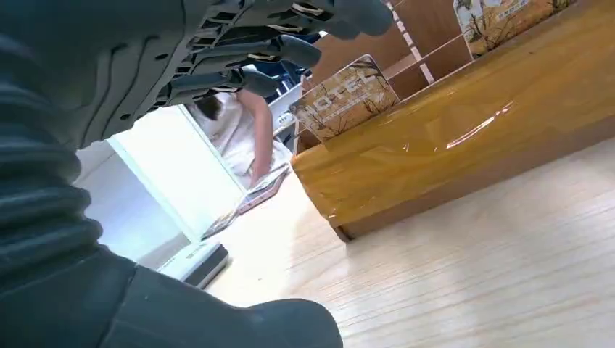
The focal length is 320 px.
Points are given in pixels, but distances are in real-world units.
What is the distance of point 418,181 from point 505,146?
1.88 inches

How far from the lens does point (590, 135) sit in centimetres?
15.5

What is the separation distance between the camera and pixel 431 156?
175mm

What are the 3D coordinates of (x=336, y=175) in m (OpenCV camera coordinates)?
(0.018, 0.000, 0.193)

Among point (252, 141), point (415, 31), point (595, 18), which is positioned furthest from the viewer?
point (252, 141)

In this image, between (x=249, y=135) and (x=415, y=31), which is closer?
(x=415, y=31)

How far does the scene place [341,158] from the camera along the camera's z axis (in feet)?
0.614

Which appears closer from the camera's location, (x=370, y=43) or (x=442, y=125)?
(x=442, y=125)

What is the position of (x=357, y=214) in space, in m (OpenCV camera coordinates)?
(0.033, 0.024, 0.200)

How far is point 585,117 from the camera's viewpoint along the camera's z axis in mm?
151

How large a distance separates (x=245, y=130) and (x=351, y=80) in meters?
0.769

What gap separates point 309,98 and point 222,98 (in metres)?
0.786

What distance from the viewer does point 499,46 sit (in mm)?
149

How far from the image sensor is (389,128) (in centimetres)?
17.3

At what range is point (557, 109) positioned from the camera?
15.2 centimetres

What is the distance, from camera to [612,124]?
0.493 ft

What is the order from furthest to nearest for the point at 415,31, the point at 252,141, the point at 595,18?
the point at 252,141
the point at 415,31
the point at 595,18

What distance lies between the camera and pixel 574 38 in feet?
0.455

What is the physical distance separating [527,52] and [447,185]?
0.248 feet

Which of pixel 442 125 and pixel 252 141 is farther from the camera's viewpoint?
pixel 252 141

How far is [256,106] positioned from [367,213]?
2.477 feet

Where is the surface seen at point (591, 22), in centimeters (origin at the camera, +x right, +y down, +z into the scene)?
(12.3, -6.7, 13.5)

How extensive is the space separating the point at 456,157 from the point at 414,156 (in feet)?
0.073
